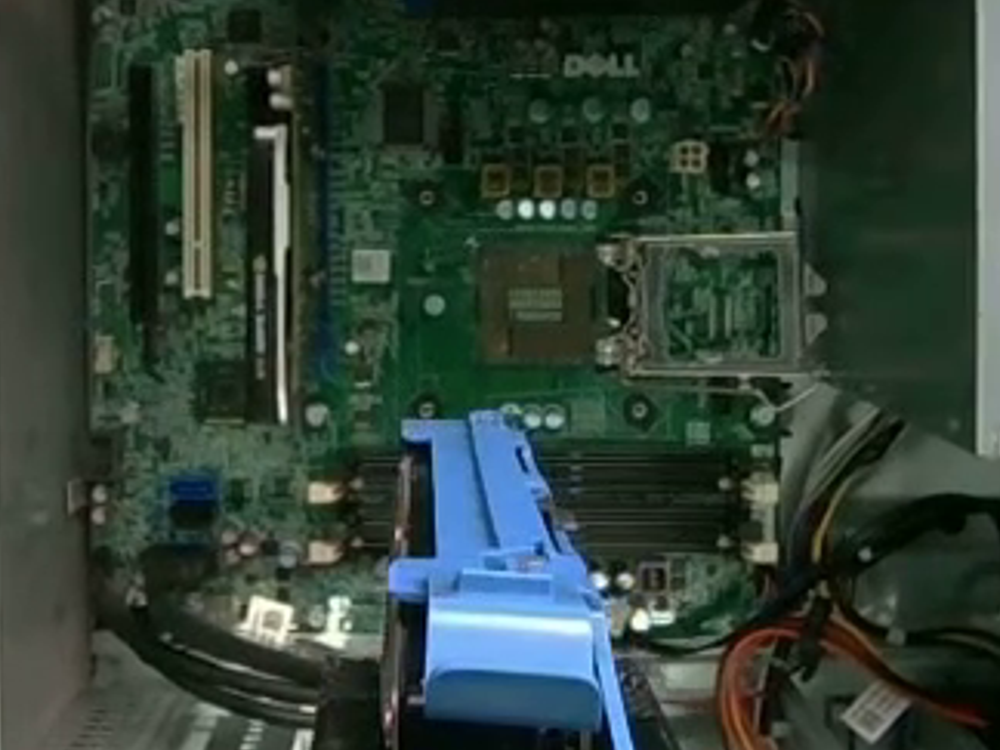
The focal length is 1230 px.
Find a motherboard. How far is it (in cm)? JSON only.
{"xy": [402, 186], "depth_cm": 43.0}
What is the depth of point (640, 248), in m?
0.423
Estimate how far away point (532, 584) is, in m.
0.136
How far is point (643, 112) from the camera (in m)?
0.421
